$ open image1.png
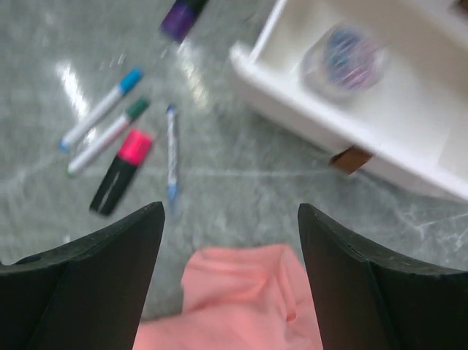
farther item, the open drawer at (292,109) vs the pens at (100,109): pens
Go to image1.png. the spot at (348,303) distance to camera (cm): 7.8
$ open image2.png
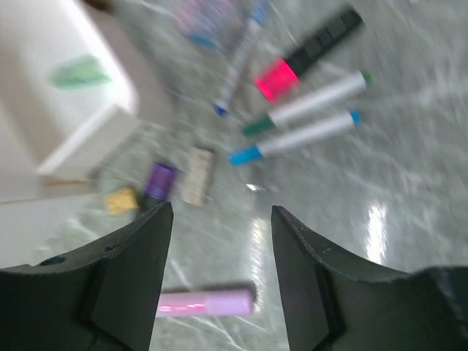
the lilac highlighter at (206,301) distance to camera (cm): 27.9
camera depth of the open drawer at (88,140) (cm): 25.2
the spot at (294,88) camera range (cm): 26.9
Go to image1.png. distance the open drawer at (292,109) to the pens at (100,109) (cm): 22.3
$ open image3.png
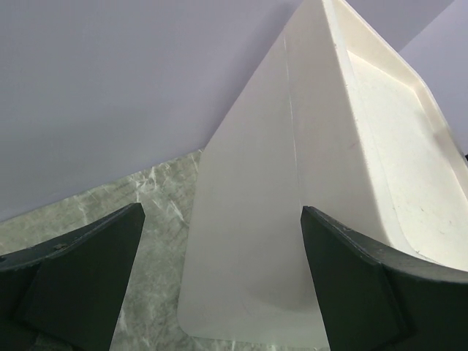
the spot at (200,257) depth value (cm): 30.6
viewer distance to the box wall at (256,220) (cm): 22.2
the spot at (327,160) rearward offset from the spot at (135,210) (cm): 2.2
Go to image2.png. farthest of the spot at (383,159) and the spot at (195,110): spot at (195,110)
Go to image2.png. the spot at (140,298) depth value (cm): 9.9
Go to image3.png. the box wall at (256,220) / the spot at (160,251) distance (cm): 17.8
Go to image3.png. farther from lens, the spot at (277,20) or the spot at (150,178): spot at (150,178)
